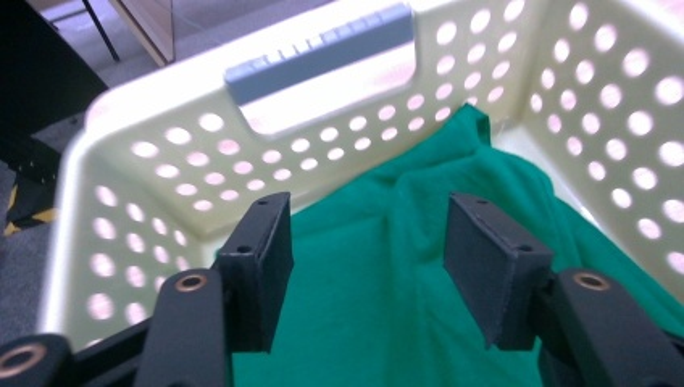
So how far away from us is the green cloth at (x=404, y=273) in this picture? Give it in millimeters. roughly 150 mm
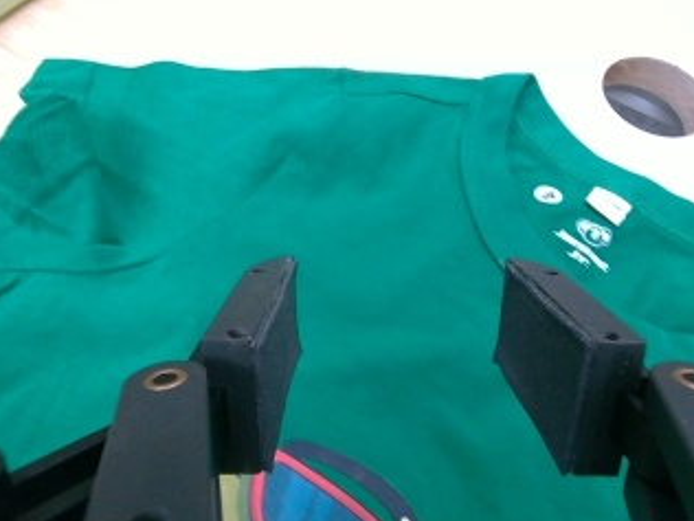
So how far away from us is the collar at (x=506, y=163) in this picture? Give it in millimeters. roughly 190 mm
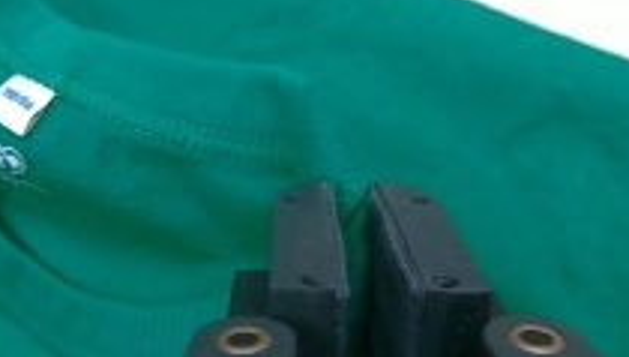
So how far away from us is the spot at pixel (x=250, y=232) in this picture? Give it in millimeters. roughly 126 mm
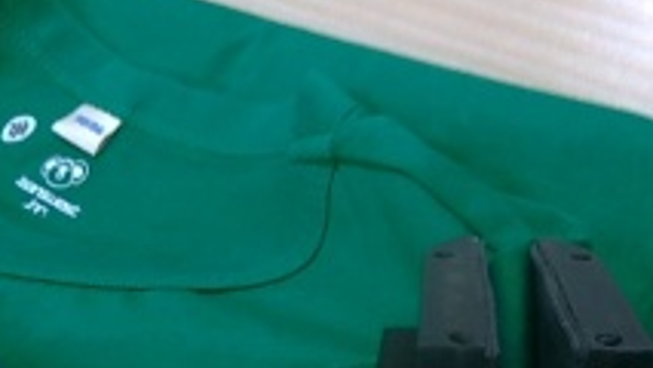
So how far away from us is the label at (x=87, y=124) in this picture? Give it in millimeters. roughly 194 mm
